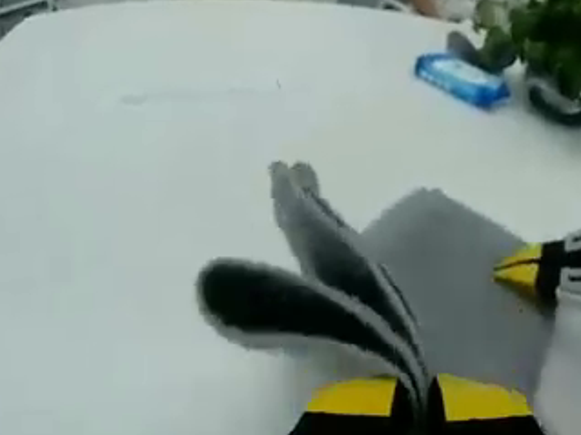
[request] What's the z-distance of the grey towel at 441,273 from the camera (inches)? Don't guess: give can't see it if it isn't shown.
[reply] The depth is 12.5 in.
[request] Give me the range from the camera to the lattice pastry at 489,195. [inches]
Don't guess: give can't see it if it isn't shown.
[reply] can't see it
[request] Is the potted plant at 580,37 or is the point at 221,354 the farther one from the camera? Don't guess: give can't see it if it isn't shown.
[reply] The more distant is the potted plant at 580,37.
